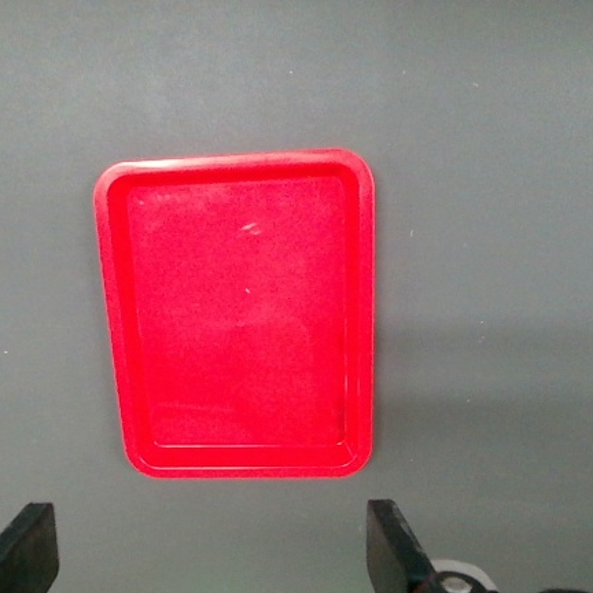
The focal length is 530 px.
<question>Which way and how far, horizontally and vertically, to line the fingers up with the red tray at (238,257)?
A. 0.0 in to the right, 4.2 in up B. 0.0 in to the right, 4.2 in down</question>
<answer>A</answer>
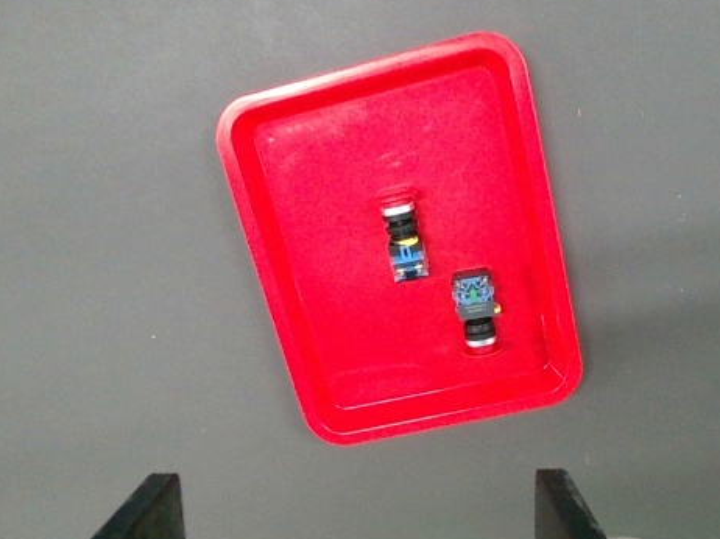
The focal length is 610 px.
<question>Which way and how far, horizontally and vertically, to line the fingers up with the red tray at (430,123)?
A. 1.5 in to the right, 6.6 in down B. 1.5 in to the left, 6.6 in down C. 1.5 in to the left, 6.6 in up D. 1.5 in to the right, 6.6 in up</question>
<answer>D</answer>
